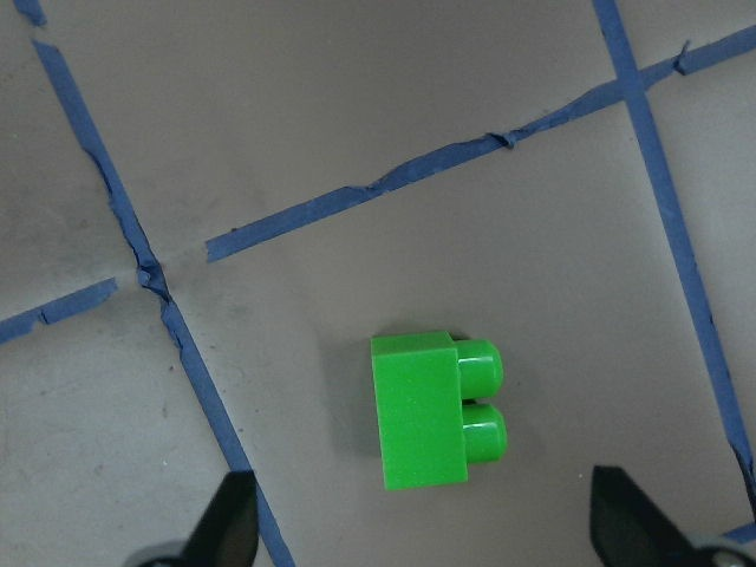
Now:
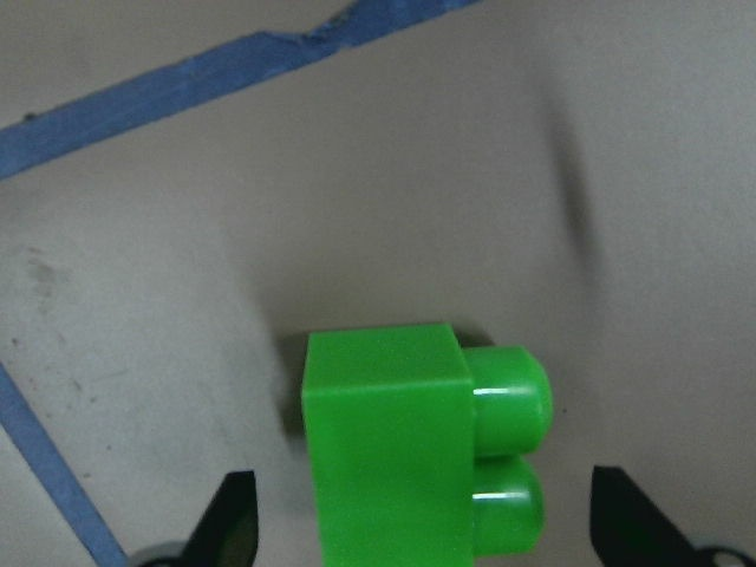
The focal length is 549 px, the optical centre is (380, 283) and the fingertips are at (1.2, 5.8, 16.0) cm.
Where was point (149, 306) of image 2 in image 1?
[285, 325]
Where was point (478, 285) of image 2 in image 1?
[461, 307]
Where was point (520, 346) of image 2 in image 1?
[485, 339]
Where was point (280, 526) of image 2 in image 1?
[352, 465]
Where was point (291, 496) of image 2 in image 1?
[358, 441]
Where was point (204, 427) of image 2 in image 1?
[309, 392]
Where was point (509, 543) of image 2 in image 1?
[487, 454]
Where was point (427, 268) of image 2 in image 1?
[432, 299]
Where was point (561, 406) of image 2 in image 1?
[515, 381]
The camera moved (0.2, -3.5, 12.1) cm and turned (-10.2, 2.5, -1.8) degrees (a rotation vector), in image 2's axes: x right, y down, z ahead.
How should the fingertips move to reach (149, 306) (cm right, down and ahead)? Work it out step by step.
In image 1: (285, 325)
Lens distortion: small
With the camera's turn undone = (285, 325) rotated by (10.2, -2.5, 1.8) degrees = (260, 223)
Shift in x = 260 − 149 = 111 px
Pixels from centre = 260 − 380 = -120 px
Depth = (focal length × move right − pixels from centre × move ahead) / shift = (549 × 0.2 − (-120) × 12.1) / 111 = (109.8 − (-1452)) / 111 = 1561.8 / 111 = 14.1 cm
Right of the camera = (x − centre x) × depth / focal length = (149 − 380) × 14.1 / 549 = -5.9 cm
Down from the camera = (y − centre y) × depth / focal length = (306 − 283) × 14.1 / 549 = 0.6 cm
Offset = (right, down, depth) − fingertips = (-5.9, 0.6, 14.1) − (1.2, 5.8, 16.0) = (-7.1, -5.2, -1.9) cm
Between the fingers? no
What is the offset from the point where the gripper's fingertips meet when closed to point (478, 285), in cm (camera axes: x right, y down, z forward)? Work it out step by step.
In image 1: (461, 307)
Lens distortion: small
With the camera's turn undone = (461, 307) rotated by (10.2, -2.5, 1.8) degrees = (438, 211)
Shift in y = 211 − 285 = -74 px
Pixels from centre = 211 − 283 = -72 px
Depth = (focal length × move down − pixels from centre × move ahead) / shift = (549 × (-3.5) − (-72) × 12.1) / (-74) = (-1921.5 − (-871.2)) / (-74) = -1050.3 / (-74) = 14.2 cm
Right of the camera = (x − centre x) × depth / focal length = (478 − 380) × 14.2 / 549 = 2.5 cm
Down from the camera = (y − centre y) × depth / focal length = (285 − 283) × 14.2 / 549 = 0.1 cm
Offset = (right, down, depth) − fingertips = (2.5, 0.1, 14.2) − (1.2, 5.8, 16.0) = (1.3, -5.7, -1.8) cm
Between the fingers? no
